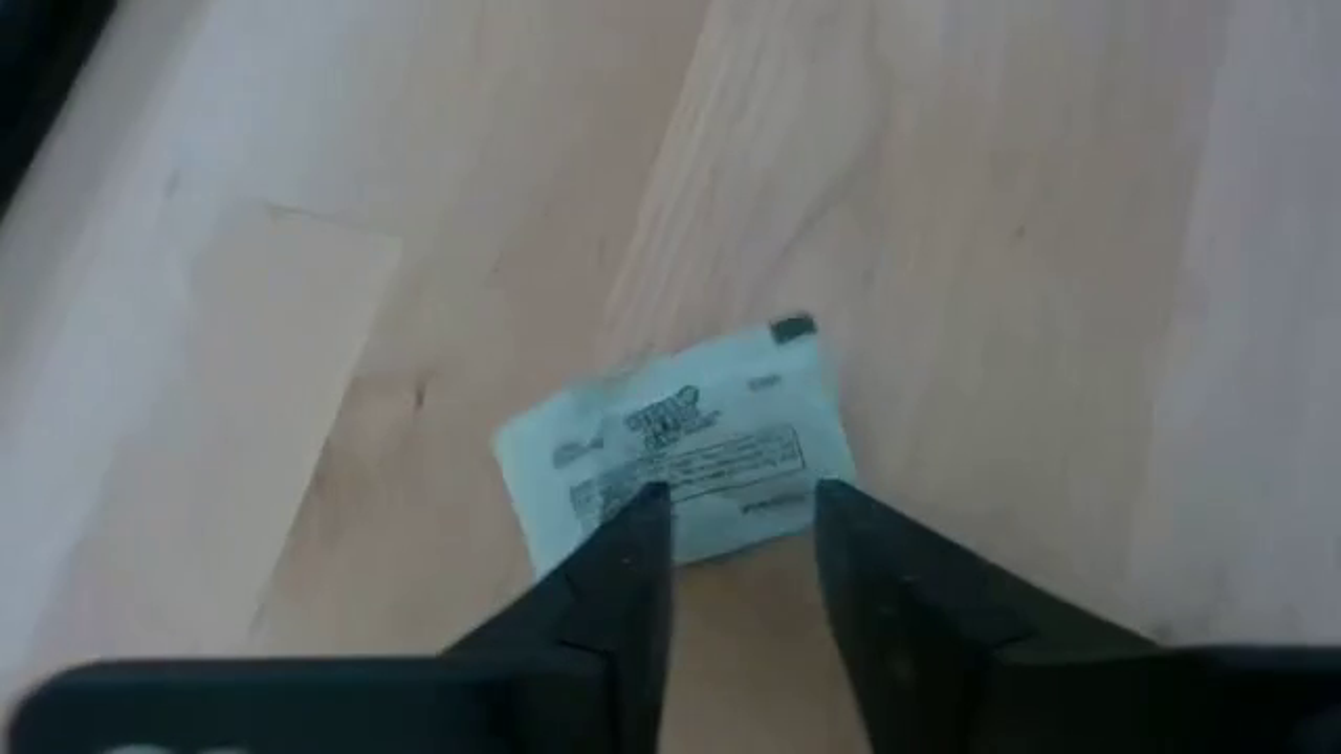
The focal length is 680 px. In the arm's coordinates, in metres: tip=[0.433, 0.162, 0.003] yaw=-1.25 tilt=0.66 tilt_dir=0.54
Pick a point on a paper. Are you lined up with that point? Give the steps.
Paper: at (715, 422)
Where the gripper would land if it went straight down: (740, 504)
Error right in the picture ~ -0.004 m
Error up in the picture ~ 0.014 m
Picture right, in the arm's axes = (cos(yaw), sin(yaw)) = (cos(-1.25), sin(-1.25)) = (0.315, -0.949)
Picture up, in the arm's axes = (-sin(yaw), cos(yaw)) = (0.949, 0.315)
Move = error right * picture right + error up * picture up = -0.004 * (0.315, -0.949) + 0.014 * (0.949, 0.315) = (0.012, 0.008) m
New position = tip + move = (0.433, 0.162) + (0.012, 0.008) = (0.445, 0.170) m
Distance to move = sqrt(0.012**2 + 0.008**2) = 0.014 m
Lined up (within 0.02 m)? 0.014 < 0.02, so yes
